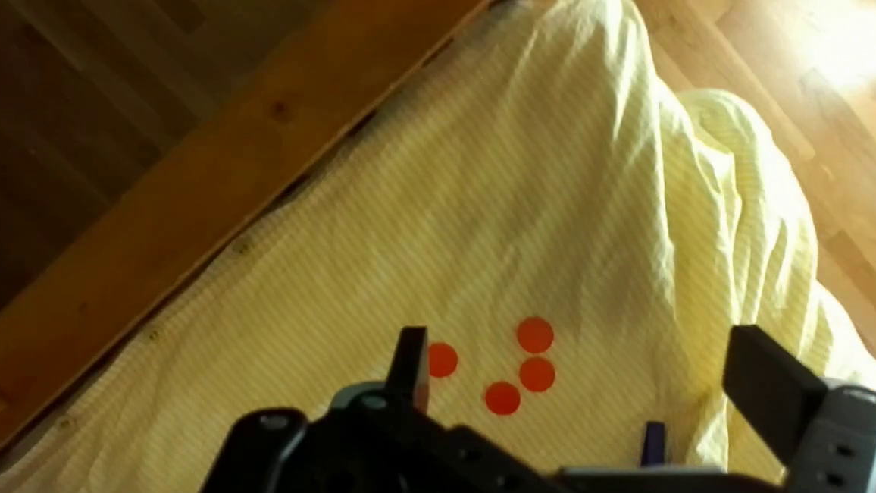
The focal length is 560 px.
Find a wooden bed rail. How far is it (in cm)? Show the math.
Position in the image: (215, 166)
Endpoints: (170, 153), (239, 228)
Span in pixels = √((239 - 170)² + (228 - 153)²) = 102 px
Actual span ≈ 6.6 cm
Depth = focal length × actual span / span in pixels = 560 × 6.6 / 102 = 36.2 cm
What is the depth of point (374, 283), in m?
0.48
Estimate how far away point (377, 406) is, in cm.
11.3
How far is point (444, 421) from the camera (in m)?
0.52
